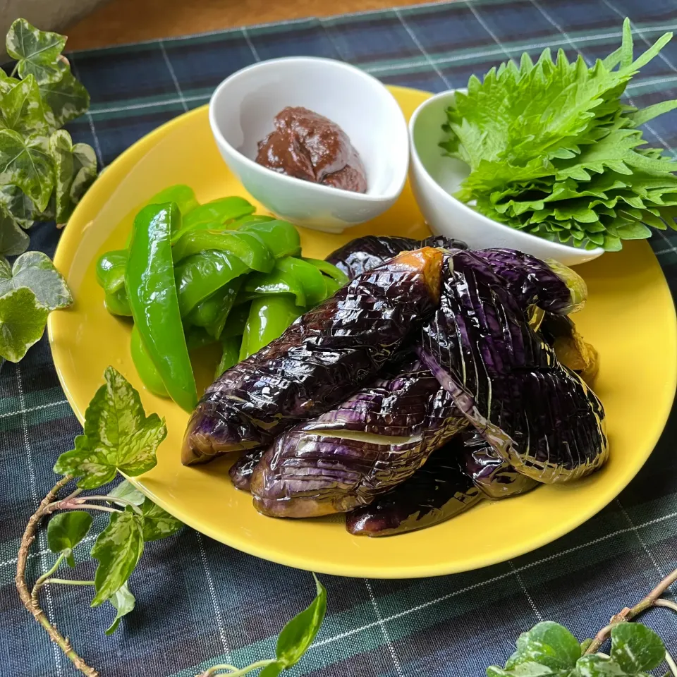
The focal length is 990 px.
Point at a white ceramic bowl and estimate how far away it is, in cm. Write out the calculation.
Position in the image: (329, 100)
Edge pixels: (216, 89), (404, 182)
Span in the image = sqrt((404 - 216)^2 + (182 - 89)^2) = 210 px
Physical span ≈ 9.7 cm
Depth = focal length * physical span / span in the image = 990 * 9.7 / 210 = 45.7 cm
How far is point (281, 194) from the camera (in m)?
0.421
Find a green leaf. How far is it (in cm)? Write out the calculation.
Position in the image: (112, 437)
Edge pixels: (87, 488), (135, 391)
Span in the image = sqrt((135 - 87)^2 + (488 - 391)^2) = 108 px
Physical span ≈ 3.7 cm
Depth = focal length * physical span / span in the image = 990 * 3.7 / 108 = 33.9 cm
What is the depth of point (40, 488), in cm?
37.8
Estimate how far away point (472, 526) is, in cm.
35.8
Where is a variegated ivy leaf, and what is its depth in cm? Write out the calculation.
Position in the image: (70, 172)
Edge pixels: (64, 223), (70, 135)
Span in the image = sqrt((70 - 64)^2 + (223 - 135)^2) = 88 px
Physical span ≈ 3.8 cm
Depth = focal length * physical span / span in the image = 990 * 3.8 / 88 = 42.8 cm
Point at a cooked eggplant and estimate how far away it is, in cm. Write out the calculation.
Position in the image: (316, 357)
Edge pixels: (181, 459), (441, 260)
Span in the image = sqrt((441 - 181)^2 + (459 - 260)^2) = 327 px
Physical span ≈ 11.8 cm
Depth = focal length * physical span / span in the image = 990 * 11.8 / 327 = 35.7 cm
